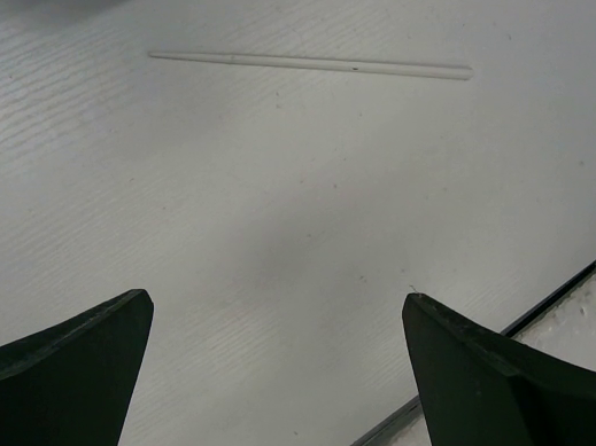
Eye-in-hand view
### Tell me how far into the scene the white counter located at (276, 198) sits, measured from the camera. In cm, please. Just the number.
31.0

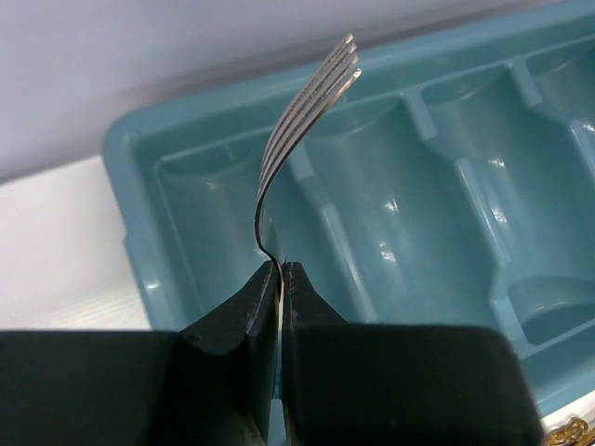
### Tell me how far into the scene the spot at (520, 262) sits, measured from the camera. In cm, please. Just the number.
35.3

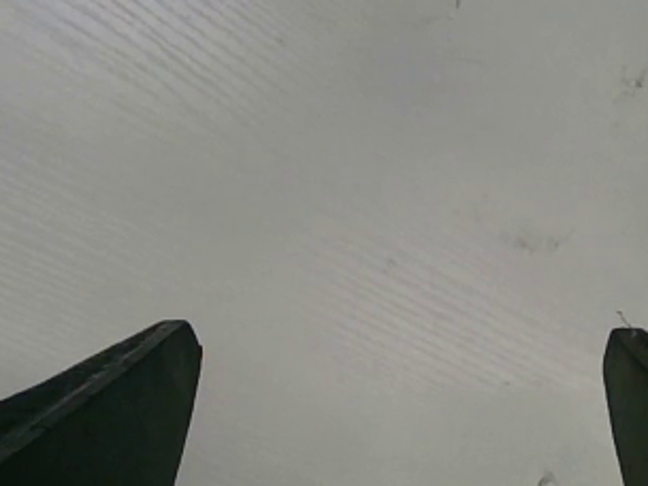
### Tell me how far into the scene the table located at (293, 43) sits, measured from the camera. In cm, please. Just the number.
30.4

